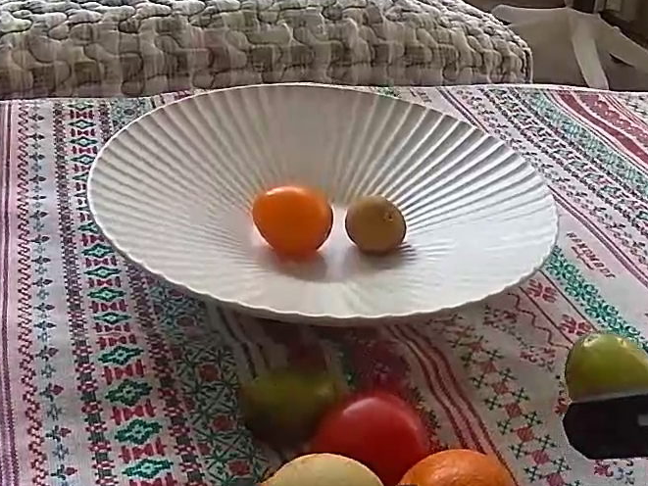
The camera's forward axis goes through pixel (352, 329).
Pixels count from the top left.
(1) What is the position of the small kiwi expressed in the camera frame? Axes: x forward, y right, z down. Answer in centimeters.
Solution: (32.8, 2.4, -4.7)
